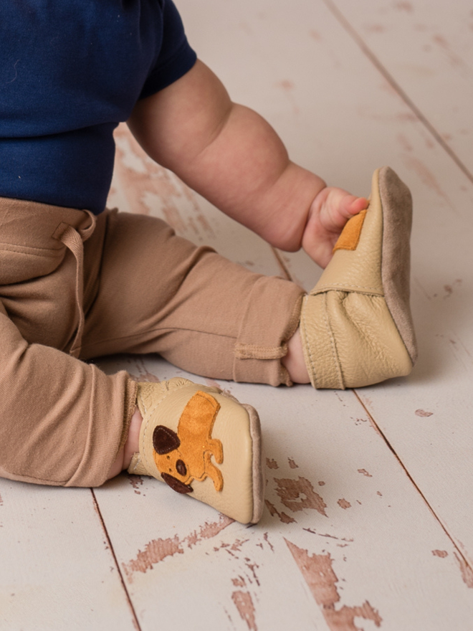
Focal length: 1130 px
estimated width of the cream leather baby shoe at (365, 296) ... 53 millimeters
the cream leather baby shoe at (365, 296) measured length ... 119 millimeters
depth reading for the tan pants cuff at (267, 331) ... 615 millimeters
